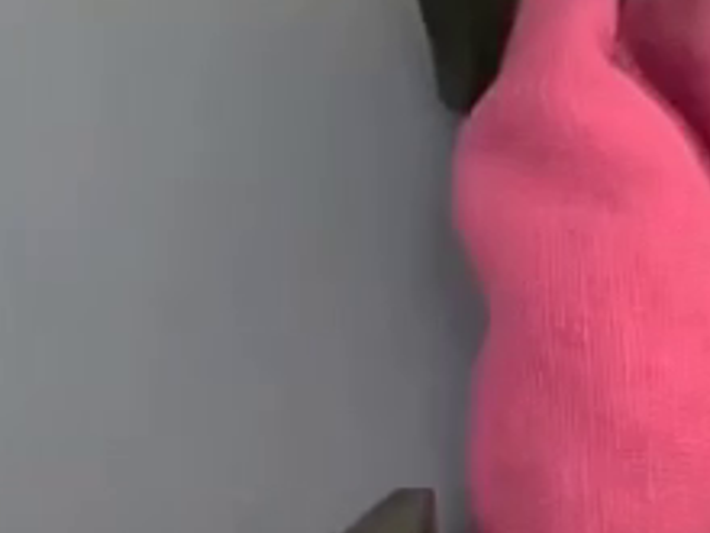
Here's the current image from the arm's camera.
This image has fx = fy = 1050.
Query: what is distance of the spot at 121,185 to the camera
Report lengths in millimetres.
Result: Approximately 145 millimetres.
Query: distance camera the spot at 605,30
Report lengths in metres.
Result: Its depth is about 0.126 metres.
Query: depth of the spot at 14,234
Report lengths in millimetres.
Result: Maybe 140 millimetres.
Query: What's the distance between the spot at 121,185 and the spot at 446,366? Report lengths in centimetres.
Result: Best guess: 5.0 centimetres.
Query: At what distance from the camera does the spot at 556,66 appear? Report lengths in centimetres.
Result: About 12.1 centimetres from the camera.
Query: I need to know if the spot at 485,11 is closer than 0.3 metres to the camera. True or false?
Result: True.
